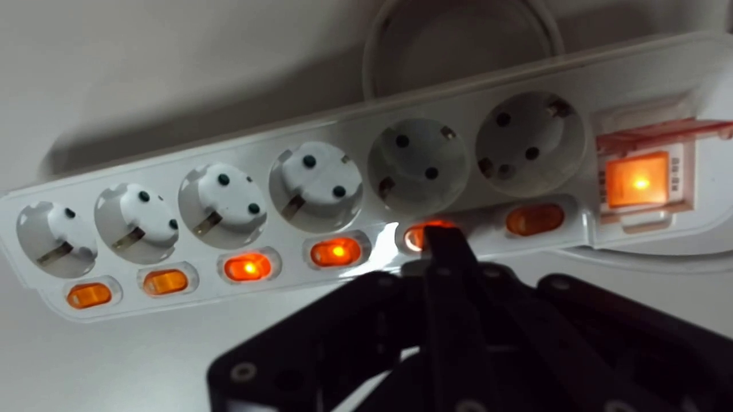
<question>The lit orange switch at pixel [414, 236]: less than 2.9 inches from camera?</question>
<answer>No.</answer>
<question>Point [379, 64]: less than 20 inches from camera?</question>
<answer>Yes.</answer>
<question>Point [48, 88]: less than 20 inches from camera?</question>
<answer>Yes.</answer>
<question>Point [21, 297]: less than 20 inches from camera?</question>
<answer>Yes.</answer>
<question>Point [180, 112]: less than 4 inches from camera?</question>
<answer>No.</answer>
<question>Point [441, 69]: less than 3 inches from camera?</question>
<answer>No.</answer>
